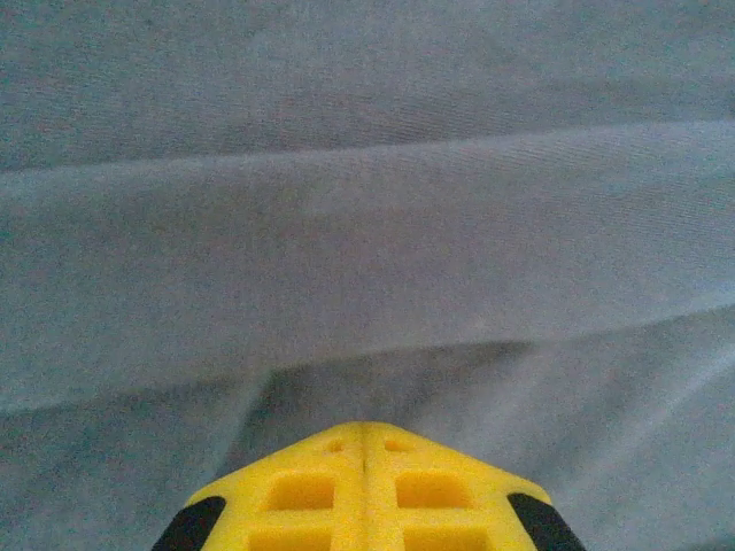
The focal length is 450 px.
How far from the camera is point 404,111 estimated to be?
9.5cm

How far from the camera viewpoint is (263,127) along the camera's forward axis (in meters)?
0.089

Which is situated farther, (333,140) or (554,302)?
(554,302)

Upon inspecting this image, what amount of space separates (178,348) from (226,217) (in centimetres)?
2.9

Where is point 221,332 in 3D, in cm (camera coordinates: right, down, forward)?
(-3.0, 1.2, 9.6)

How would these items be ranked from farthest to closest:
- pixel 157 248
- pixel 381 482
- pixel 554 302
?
pixel 554 302 > pixel 157 248 > pixel 381 482

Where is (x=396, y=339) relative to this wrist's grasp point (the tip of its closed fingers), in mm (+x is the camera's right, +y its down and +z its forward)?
(8, -21, 13)

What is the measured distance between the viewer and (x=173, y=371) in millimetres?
95

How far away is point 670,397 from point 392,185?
0.355 feet

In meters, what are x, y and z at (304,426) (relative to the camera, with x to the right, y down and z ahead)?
(-0.013, 0.035, 0.105)

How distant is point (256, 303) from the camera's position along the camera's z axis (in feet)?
0.315

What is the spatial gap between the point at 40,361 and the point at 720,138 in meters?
0.168

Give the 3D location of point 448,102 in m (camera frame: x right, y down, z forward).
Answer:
(0.019, -0.038, 0.097)

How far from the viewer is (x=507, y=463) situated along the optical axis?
12.3 cm

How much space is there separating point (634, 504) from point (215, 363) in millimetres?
135

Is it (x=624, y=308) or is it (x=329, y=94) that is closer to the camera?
(x=329, y=94)

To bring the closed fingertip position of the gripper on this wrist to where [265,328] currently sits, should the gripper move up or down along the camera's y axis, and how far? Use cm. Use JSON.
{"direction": "up", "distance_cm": 2.4}

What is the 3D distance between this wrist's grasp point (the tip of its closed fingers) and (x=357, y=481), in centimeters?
2.6

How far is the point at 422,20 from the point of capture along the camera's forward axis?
9.2cm

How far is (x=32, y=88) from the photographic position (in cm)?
7.8

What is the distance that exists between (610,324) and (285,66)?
4.10 inches

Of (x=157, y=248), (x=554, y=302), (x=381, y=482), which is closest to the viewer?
(x=381, y=482)

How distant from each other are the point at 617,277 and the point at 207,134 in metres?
0.106

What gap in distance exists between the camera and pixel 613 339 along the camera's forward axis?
0.403 feet

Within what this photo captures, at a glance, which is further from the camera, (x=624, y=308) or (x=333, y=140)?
(x=624, y=308)

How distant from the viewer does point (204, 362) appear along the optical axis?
96 mm

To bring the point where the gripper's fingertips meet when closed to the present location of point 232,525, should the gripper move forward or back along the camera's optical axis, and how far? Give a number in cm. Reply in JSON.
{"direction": "back", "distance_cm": 3.6}
